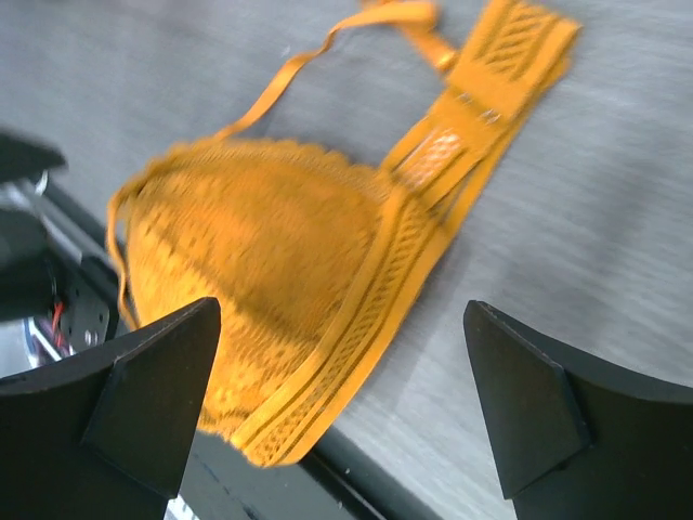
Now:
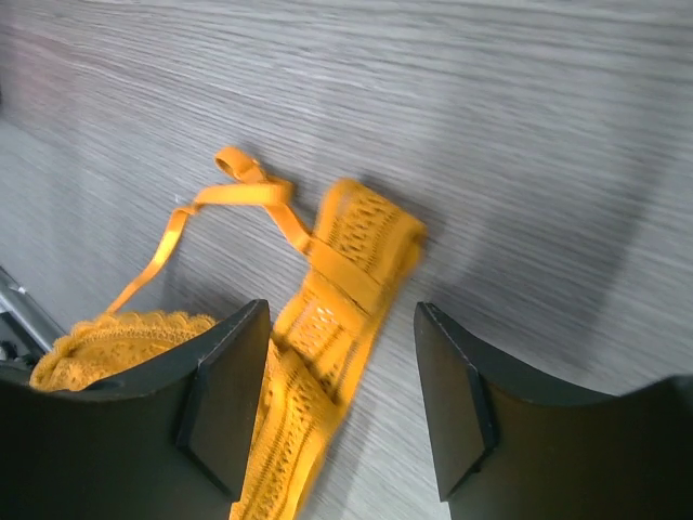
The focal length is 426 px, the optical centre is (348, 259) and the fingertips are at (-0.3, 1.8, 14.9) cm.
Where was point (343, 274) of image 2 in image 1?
[485, 87]
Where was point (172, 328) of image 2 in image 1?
[281, 153]
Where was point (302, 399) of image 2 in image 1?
[410, 227]
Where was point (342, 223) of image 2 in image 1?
[499, 31]
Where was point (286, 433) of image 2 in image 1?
[389, 261]
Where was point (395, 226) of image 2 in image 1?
[558, 25]
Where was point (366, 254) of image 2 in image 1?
[518, 60]
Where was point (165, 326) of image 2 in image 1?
[272, 150]
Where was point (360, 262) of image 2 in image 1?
[507, 71]
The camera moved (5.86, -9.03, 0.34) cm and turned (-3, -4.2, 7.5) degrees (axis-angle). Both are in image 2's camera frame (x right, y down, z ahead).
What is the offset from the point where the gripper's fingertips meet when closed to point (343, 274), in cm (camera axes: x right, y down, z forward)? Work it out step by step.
In image 1: (485, 87)
Lens distortion: small
Without the rotation = (485, 87) rotated by (3, 4.2, -7.5) degrees = (497, 36)
Shift in y = 36 - 274 = -238 px
Pixels from centre = 36 - 259 = -223 px
Depth = (focal length * move down - pixels from centre * move ahead) / shift = (426 * (-9.03) - (-223) * 0.34) / (-238) = (-3846.78 - (-75.82)) / (-238) = -3770.96 / (-238) = 15.8 cm
Right of the camera = (x - centre x) * depth / focal length = (343 - 348) * 15.8 / 426 = -0.2 cm
Down from the camera = (y - centre y) * depth / focal length = (274 - 259) * 15.8 / 426 = 0.6 cm
From the fingertips = (right, down, depth) - fingertips = (-0.2, 0.6, 15.8) - (-0.3, 1.8, 14.9) = (0.1, -1.2, 0.9) cm
Between the fingers? no
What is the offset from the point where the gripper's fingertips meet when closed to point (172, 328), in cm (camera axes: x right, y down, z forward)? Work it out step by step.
In image 1: (281, 153)
Lens distortion: small
Without the rotation = (281, 153) rotated by (3, 4.2, -7.5) degrees = (297, 138)
Shift in y = 138 - 328 = -190 px
Pixels from centre = 138 - 259 = -121 px
Depth = (focal length * move down - pixels from centre * move ahead) / shift = (426 * (-9.03) - (-121) * 0.34) / (-190) = (-3846.78 - (-41.14)) / (-190) = -3805.64 / (-190) = 20.0 cm
Right of the camera = (x - centre x) * depth / focal length = (172 - 348) * 20.0 / 426 = -8.3 cm
Down from the camera = (y - centre y) * depth / focal length = (328 - 259) * 20.0 / 426 = 3.2 cm
From the fingertips = (right, down, depth) - fingertips = (-8.3, 3.2, 20.0) - (-0.3, 1.8, 14.9) = (-8.0, 1.4, 5.1) cm
Between the fingers? no
